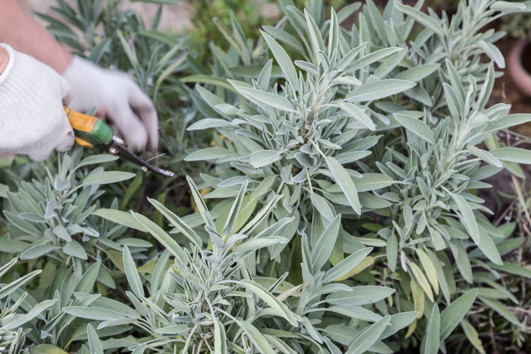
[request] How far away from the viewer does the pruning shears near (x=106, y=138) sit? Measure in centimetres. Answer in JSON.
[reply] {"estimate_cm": 64.9}
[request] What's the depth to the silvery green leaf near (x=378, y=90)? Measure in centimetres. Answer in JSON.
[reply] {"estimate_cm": 54.6}
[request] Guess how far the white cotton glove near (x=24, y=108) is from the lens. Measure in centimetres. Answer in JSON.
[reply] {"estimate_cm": 63.7}
